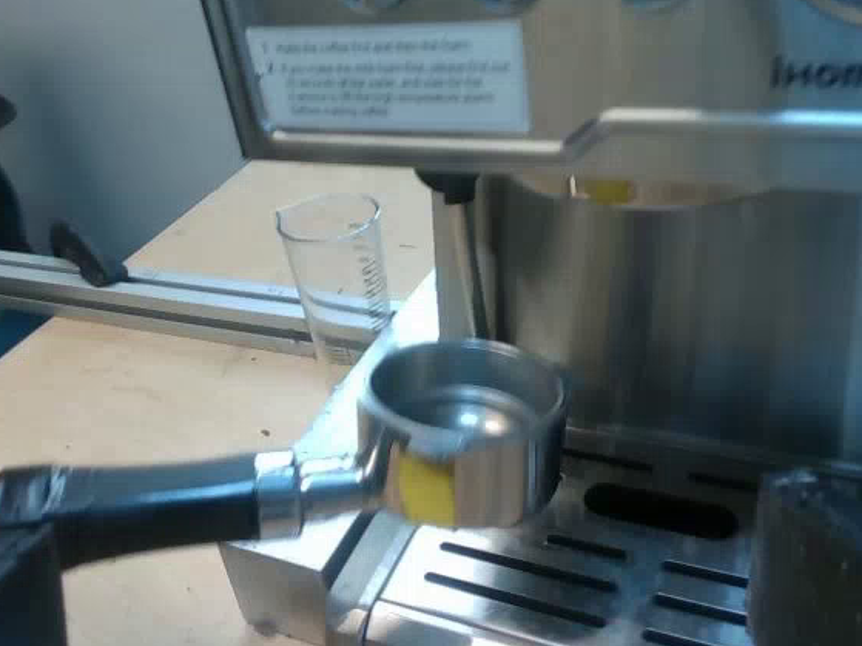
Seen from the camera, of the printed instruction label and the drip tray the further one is the drip tray.
